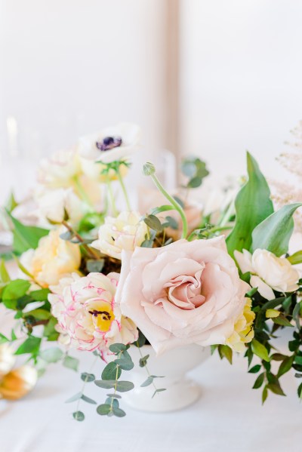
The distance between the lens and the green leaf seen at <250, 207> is 776 millimetres.
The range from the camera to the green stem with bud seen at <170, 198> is 729 millimetres.
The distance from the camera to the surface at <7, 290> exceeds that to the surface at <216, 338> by 123 millimetres.
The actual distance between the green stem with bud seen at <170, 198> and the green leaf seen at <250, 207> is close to 86 millimetres.
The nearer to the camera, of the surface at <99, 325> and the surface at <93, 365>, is the surface at <99, 325>.
